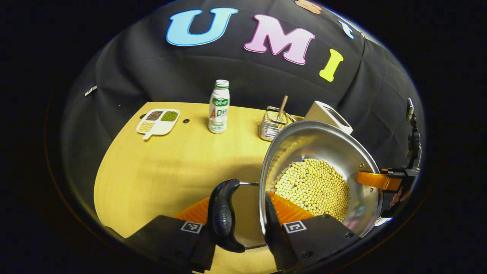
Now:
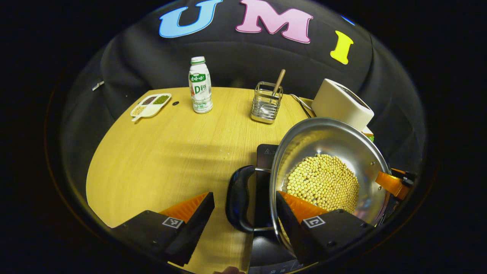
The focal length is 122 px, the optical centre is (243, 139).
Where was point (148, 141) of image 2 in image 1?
[172, 161]
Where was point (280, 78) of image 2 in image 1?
[283, 104]
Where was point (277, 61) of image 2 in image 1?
[274, 81]
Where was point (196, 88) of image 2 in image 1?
[219, 111]
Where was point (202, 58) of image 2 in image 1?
[227, 83]
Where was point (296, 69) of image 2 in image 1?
[289, 88]
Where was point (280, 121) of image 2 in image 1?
hidden
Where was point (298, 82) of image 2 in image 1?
[289, 100]
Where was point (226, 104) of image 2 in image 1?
[236, 124]
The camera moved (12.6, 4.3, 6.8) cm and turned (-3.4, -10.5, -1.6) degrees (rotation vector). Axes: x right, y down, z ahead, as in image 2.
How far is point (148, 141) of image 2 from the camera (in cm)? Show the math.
Same point in image 1: (172, 161)
Lens distortion: too large to triangulate
Depth by eye ≈ 27.8 cm
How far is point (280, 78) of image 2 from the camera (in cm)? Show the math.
Same point in image 1: (283, 104)
Lens distortion: too large to triangulate
Depth by eye ≈ 33.4 cm
